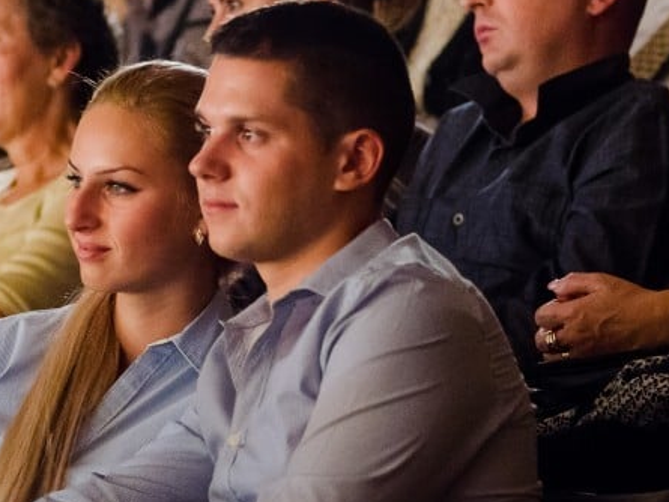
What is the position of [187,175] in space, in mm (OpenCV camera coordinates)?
(-179, -92, 4370)

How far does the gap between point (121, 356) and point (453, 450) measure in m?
0.99

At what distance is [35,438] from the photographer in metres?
4.16

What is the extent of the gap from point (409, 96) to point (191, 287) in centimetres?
51

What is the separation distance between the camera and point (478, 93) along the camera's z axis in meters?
5.39

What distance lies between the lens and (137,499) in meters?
3.87

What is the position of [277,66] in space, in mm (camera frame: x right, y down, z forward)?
(-61, -198, 3882)

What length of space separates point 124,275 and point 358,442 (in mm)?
972

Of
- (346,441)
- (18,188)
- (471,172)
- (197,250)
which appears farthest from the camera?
(18,188)

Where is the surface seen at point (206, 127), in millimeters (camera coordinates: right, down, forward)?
(-141, -137, 3987)

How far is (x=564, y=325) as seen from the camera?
4.37 m

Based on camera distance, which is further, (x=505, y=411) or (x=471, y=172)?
(x=471, y=172)

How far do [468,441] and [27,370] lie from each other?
3.51ft

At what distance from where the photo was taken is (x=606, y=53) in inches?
208

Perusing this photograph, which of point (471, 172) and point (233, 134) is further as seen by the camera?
point (471, 172)

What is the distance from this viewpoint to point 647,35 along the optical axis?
6.32 m

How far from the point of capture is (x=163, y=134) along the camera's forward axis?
172 inches

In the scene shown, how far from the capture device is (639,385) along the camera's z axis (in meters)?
3.88

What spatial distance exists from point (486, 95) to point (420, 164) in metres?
0.25

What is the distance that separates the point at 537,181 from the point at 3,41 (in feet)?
6.56

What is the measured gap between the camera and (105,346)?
4277mm

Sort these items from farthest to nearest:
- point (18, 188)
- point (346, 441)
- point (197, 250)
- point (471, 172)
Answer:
point (18, 188), point (471, 172), point (197, 250), point (346, 441)

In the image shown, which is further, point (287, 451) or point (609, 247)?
point (609, 247)
